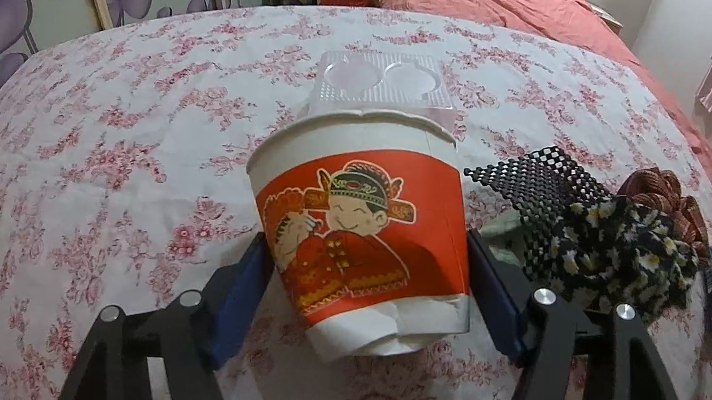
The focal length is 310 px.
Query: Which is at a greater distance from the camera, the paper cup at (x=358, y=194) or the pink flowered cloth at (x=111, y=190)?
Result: The pink flowered cloth is farther.
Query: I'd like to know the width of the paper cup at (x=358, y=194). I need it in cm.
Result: It's about 7 cm across.
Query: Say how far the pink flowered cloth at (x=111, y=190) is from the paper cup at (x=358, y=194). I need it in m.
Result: Best guess: 0.17 m.
